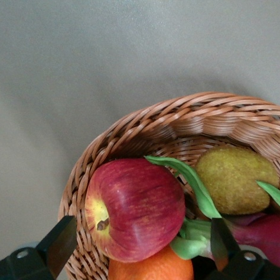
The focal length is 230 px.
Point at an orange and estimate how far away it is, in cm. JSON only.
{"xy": [151, 266], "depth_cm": 16.9}
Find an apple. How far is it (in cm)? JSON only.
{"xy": [135, 209], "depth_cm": 13.8}
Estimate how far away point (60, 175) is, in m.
0.244
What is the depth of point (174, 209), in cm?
15.1
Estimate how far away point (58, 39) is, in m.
0.218
